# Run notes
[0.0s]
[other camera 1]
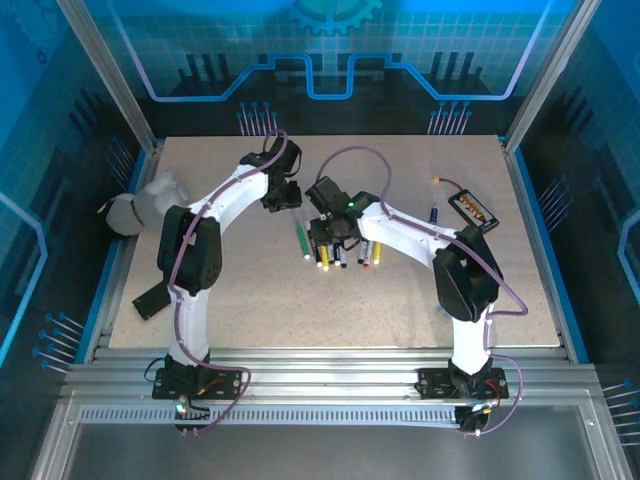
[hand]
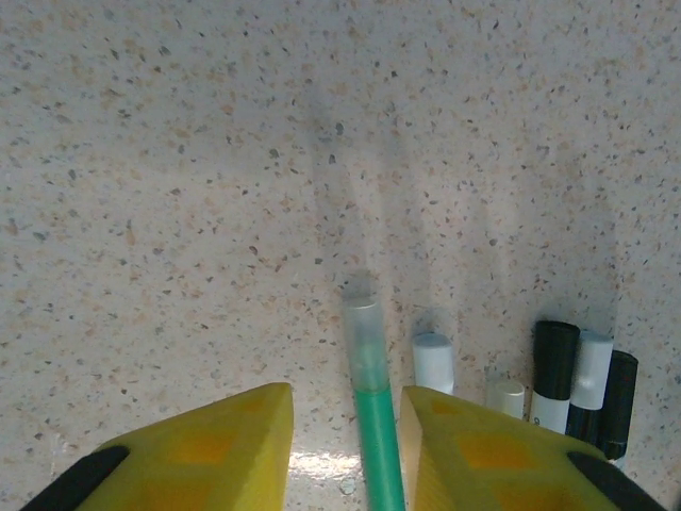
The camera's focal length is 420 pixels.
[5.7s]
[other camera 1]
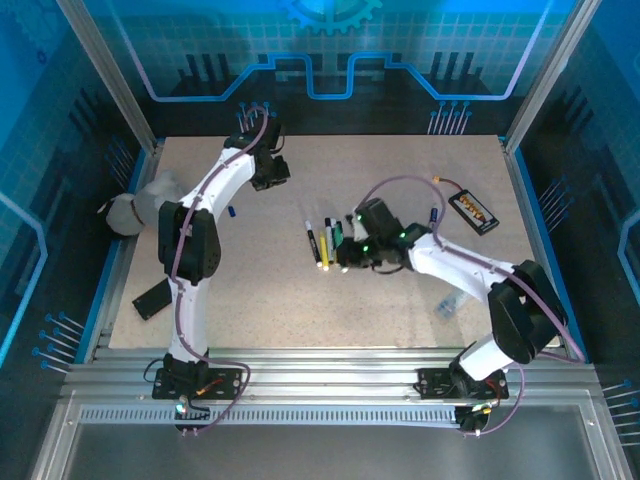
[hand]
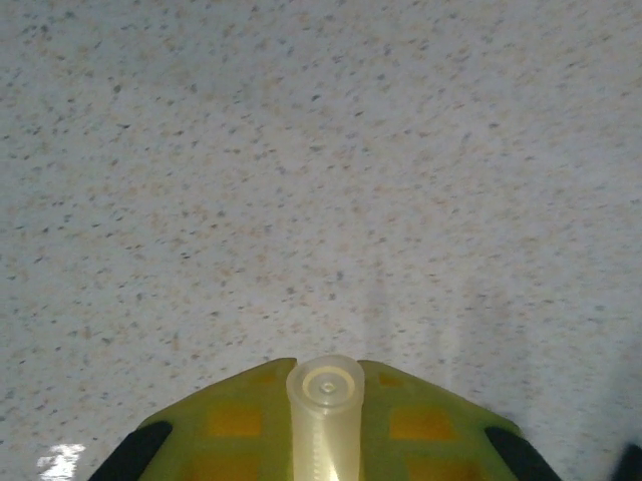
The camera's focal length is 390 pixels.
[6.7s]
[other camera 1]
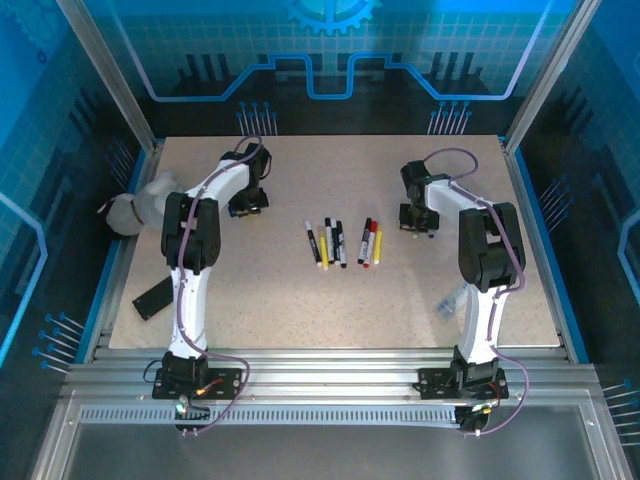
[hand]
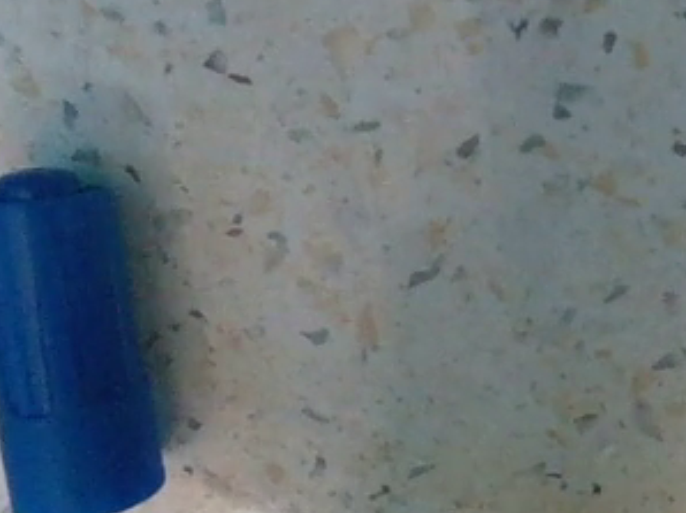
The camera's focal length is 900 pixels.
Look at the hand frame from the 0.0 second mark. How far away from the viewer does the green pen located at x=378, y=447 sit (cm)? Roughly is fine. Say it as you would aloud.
Seventeen centimetres.

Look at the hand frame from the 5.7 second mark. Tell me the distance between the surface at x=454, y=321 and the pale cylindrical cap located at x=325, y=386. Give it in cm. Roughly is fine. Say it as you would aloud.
Sixteen centimetres.

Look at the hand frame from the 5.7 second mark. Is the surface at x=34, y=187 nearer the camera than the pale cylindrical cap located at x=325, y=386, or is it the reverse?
The pale cylindrical cap located at x=325, y=386.

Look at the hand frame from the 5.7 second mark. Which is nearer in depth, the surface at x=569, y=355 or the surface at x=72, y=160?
The surface at x=72, y=160.

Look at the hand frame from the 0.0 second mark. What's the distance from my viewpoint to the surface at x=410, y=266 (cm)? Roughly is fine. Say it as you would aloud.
Seventeen centimetres.

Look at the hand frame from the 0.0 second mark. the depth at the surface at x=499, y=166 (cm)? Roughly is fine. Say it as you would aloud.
Seventeen centimetres.

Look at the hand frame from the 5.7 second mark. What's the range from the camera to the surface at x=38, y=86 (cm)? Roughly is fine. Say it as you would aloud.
Seventeen centimetres.

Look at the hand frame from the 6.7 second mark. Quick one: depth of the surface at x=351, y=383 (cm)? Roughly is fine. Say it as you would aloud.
Ten centimetres.

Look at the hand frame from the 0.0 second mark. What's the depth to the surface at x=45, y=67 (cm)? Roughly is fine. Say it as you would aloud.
Fourteen centimetres.

